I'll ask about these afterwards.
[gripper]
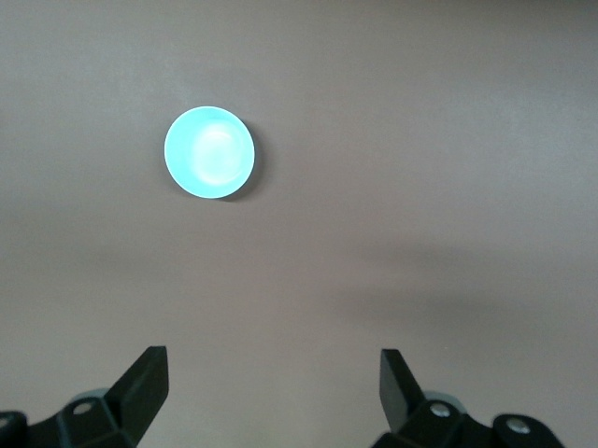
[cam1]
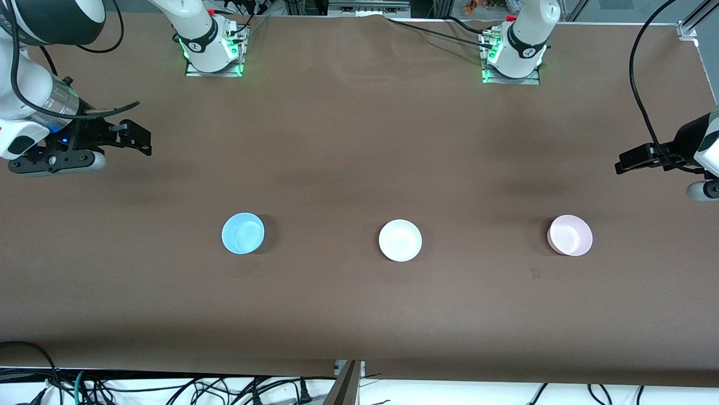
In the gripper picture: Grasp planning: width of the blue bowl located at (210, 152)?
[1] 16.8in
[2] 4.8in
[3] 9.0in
[2]
